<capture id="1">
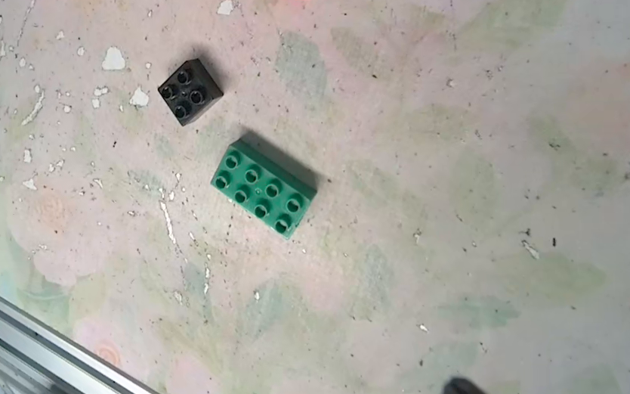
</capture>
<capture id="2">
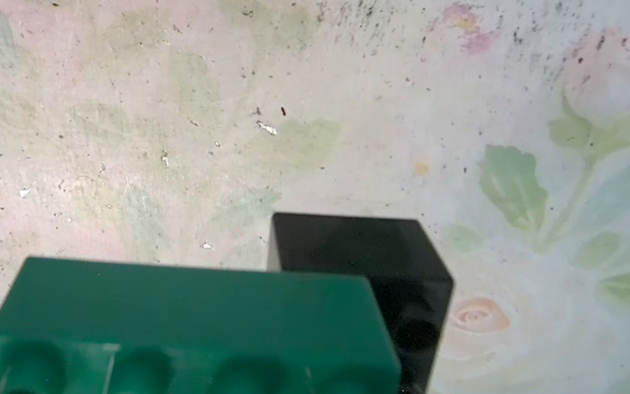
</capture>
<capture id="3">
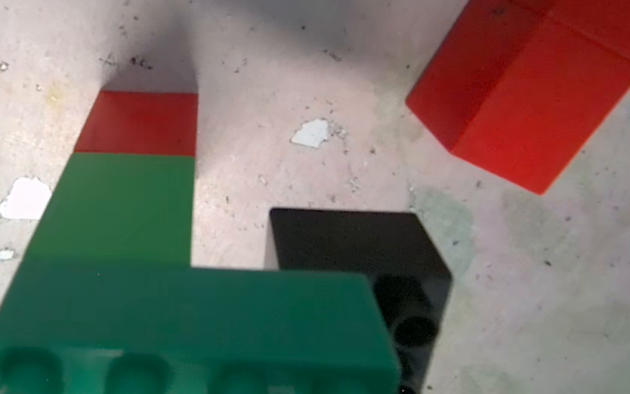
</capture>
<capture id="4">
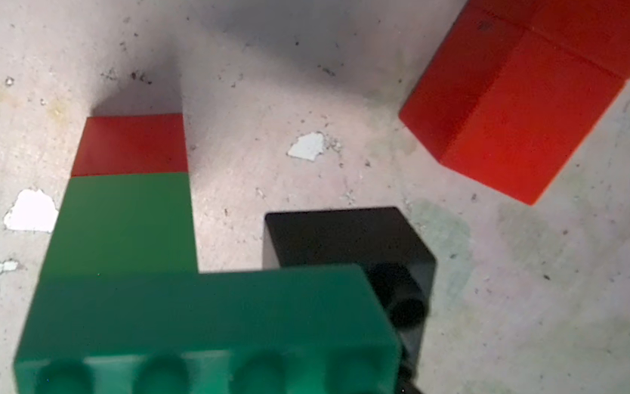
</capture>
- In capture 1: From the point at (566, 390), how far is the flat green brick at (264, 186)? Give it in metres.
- Looks like 0.202 m.
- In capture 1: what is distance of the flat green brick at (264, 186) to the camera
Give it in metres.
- 0.349 m or so.
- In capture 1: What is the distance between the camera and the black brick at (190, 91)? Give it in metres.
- 0.336 m, roughly.
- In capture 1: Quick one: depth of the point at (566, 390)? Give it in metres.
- Its depth is about 0.365 m.
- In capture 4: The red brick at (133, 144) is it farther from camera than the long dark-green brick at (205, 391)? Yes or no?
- Yes
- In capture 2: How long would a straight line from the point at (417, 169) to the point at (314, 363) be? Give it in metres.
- About 0.220 m.
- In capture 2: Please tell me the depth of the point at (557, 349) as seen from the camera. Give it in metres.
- Depth: 0.350 m.
